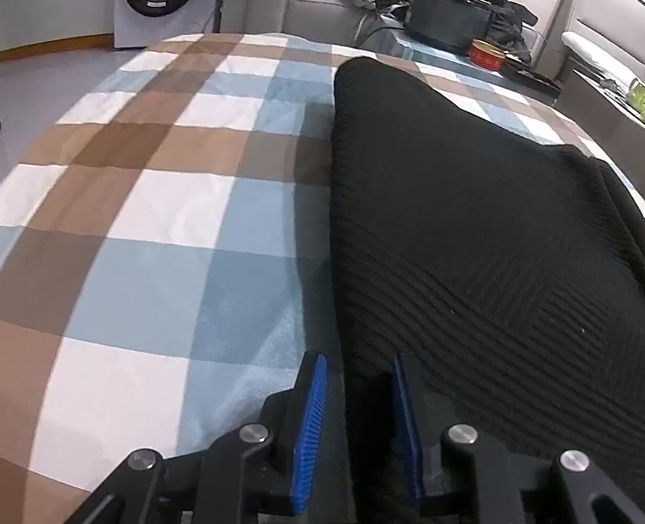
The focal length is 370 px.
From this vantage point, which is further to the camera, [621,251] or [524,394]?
[621,251]

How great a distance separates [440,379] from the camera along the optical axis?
14.6 centimetres

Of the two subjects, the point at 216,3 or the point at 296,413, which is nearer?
the point at 296,413

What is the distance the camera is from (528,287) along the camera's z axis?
19.3cm

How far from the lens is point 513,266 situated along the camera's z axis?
204 millimetres

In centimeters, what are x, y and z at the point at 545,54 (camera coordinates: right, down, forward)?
(195.5, -191.0, 260.9)

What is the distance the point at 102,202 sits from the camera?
20.6 cm

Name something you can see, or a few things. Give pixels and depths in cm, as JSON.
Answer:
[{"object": "black ribbed knit garment", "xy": [492, 262], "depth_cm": 20.1}, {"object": "checked bedcover", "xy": [142, 274], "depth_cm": 18.2}]

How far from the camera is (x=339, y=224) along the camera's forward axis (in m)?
0.198

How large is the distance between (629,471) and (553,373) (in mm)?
74

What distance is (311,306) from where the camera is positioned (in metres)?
0.193

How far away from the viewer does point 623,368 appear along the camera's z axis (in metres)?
0.164

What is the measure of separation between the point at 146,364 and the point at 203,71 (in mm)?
340

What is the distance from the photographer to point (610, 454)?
5.01 inches

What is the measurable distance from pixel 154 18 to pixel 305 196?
2.610 meters

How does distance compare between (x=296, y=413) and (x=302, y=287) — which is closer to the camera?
(x=296, y=413)

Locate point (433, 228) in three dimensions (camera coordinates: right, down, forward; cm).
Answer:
(6.2, -1.9, 20.9)

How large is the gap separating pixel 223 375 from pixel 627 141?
1136 mm
